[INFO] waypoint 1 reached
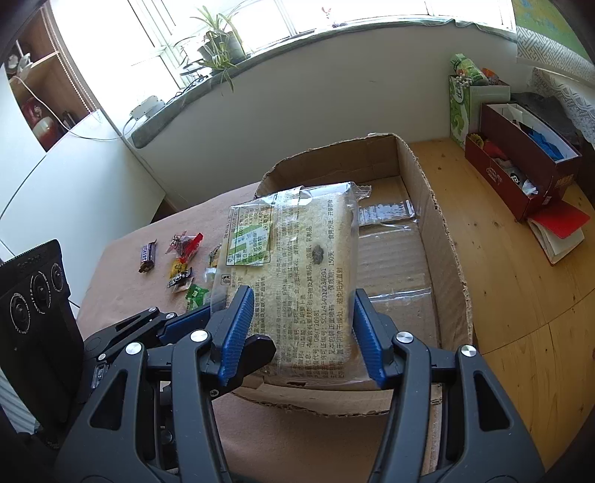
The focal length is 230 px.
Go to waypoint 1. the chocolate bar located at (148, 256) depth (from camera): 15 in
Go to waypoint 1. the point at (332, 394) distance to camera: 5 in
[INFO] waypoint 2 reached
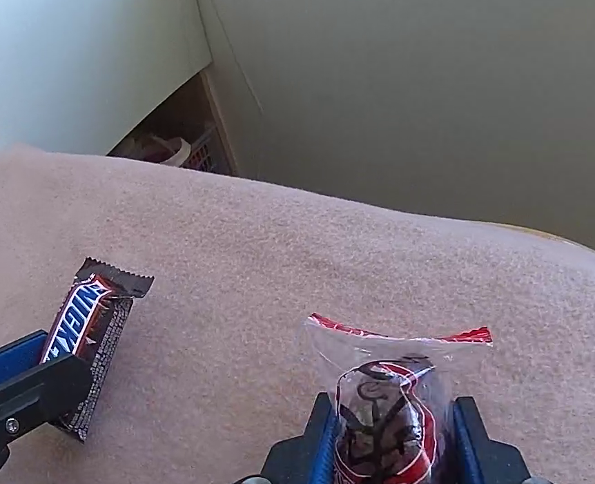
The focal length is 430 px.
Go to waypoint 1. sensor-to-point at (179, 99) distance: 23 in
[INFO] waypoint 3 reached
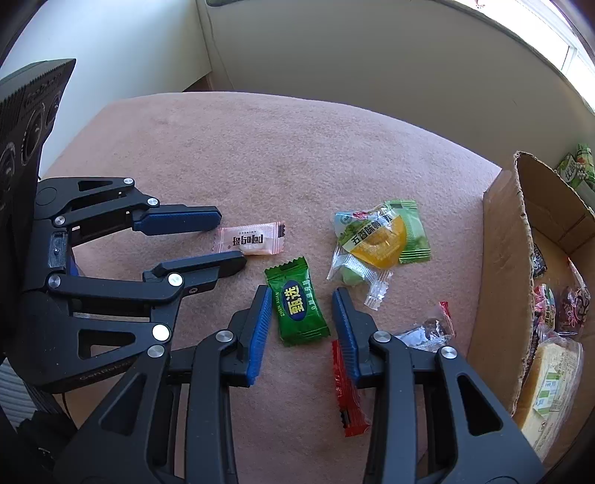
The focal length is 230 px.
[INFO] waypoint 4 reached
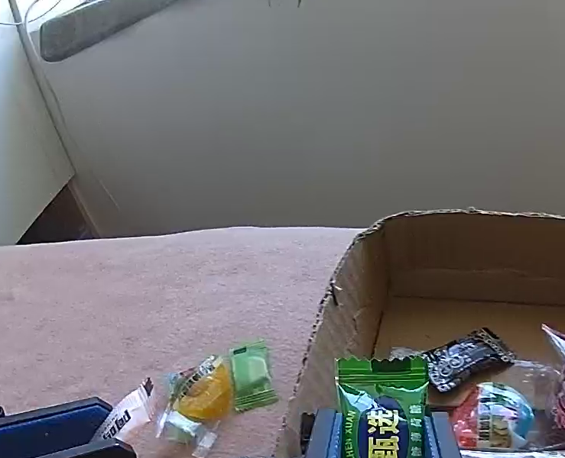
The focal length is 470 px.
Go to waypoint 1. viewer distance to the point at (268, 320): 5 in
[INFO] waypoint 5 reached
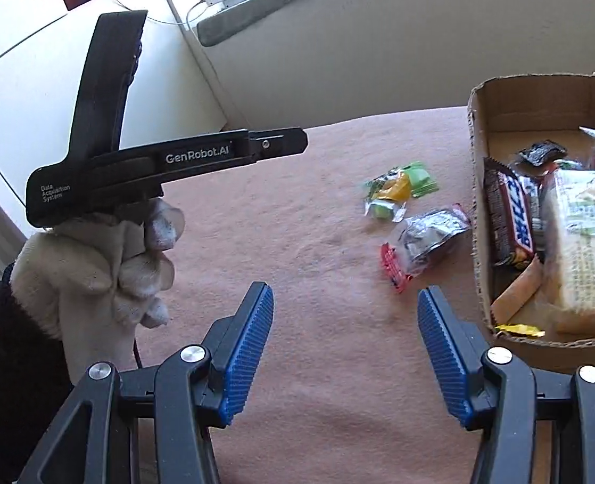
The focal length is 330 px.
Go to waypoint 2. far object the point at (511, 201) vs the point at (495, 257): the point at (511, 201)
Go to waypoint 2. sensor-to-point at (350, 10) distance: 20 in
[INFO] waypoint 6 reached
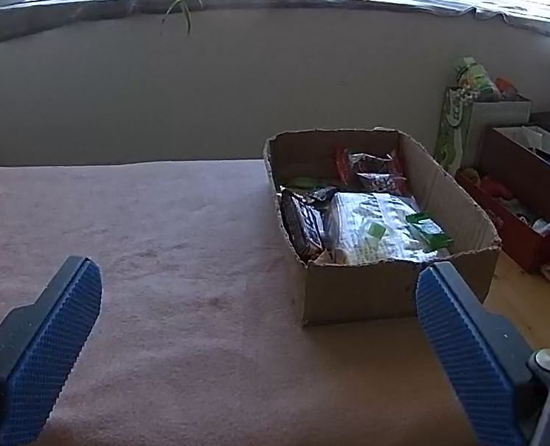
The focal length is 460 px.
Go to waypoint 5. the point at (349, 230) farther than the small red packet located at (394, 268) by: 2 in
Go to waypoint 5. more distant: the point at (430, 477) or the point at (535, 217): the point at (535, 217)
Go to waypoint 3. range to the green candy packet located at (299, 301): 5 in
